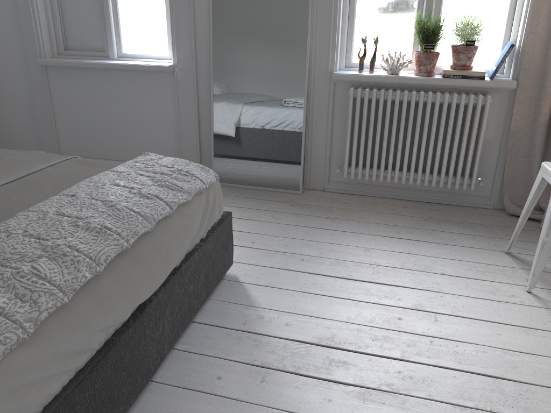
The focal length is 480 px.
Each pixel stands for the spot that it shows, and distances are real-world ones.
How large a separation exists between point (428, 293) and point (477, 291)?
0.23 metres

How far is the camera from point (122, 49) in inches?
140

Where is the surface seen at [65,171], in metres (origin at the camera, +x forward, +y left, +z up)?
(2.01, 0.88, 0.14)

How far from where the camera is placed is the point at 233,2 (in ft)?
10.1

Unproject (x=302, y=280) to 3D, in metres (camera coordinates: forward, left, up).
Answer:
(2.27, -0.13, -0.36)

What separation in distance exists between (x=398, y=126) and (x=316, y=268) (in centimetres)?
127

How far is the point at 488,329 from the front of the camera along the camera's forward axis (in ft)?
6.35

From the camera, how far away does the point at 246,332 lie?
1907 millimetres

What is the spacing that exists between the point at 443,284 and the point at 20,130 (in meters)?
3.49

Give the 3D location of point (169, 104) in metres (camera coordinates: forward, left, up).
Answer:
(3.50, 0.78, 0.74)

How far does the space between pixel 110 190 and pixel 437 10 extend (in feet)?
7.55

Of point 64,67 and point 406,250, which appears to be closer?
point 406,250

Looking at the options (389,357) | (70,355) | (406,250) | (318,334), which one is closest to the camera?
(70,355)

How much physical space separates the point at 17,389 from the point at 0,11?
11.5ft

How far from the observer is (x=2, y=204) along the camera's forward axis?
5.38 feet

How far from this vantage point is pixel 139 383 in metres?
1.52

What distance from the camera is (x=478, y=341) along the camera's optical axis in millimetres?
1867

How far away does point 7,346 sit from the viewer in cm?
98

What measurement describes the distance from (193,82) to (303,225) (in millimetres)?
1342

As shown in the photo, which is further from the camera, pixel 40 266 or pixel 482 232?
pixel 482 232

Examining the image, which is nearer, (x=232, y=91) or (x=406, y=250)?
(x=406, y=250)

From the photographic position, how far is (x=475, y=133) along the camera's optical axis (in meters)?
2.89

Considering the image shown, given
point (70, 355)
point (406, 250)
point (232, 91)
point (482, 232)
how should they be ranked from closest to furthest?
point (70, 355) < point (406, 250) < point (482, 232) < point (232, 91)
